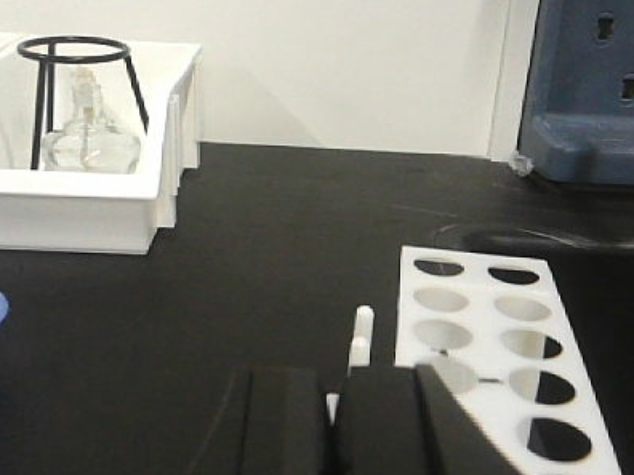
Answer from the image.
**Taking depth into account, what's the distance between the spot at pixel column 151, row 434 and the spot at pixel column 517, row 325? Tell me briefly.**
About 0.189 metres apart.

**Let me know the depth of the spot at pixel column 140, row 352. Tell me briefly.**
Looks like 0.454 metres.

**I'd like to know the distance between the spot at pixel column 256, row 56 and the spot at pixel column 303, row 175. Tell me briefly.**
Straight line: 0.137 metres.

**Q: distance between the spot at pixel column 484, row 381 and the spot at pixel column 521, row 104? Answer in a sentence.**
That's roughly 0.545 metres.

